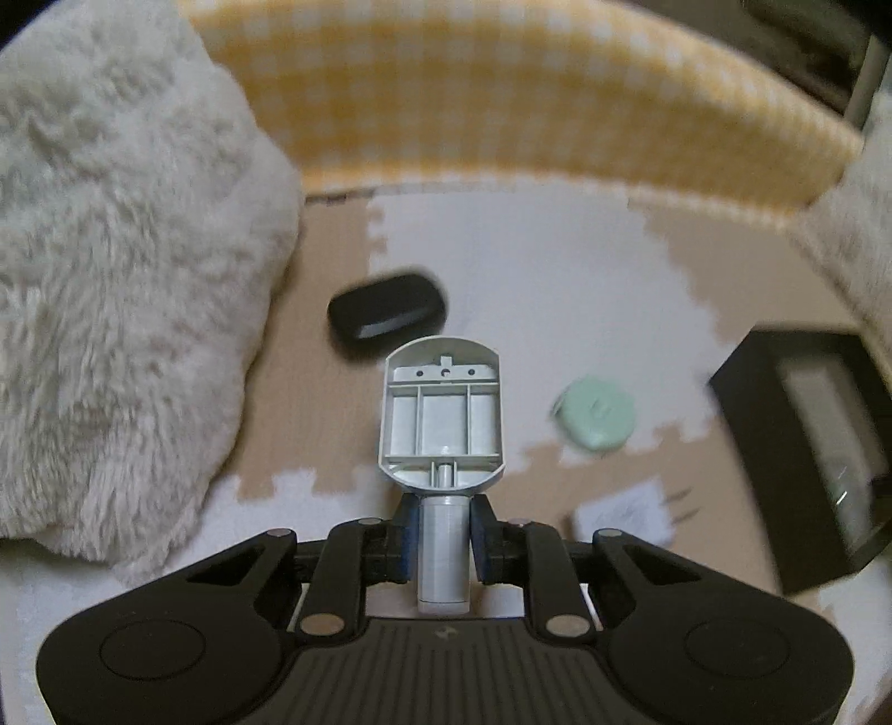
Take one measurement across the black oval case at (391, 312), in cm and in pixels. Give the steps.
Real size ~ 7.7 cm
Endpoints: (330, 334), (443, 294)
Size in the image = sqrt((443 - 330)**2 + (334 - 294)**2) = 120 px
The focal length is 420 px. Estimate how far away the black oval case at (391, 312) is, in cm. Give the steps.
Distance from the camera = focal length * real size / size in the image = 420 * 7.7 / 120 = 26.9 cm
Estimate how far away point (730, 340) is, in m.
0.307
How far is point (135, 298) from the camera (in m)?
0.142
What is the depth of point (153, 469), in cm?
16.2
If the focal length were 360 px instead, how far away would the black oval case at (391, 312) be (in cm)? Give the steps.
Distance from the camera = focal length * real size / size in the image = 360 * 7.7 / 120 = 23.1 cm
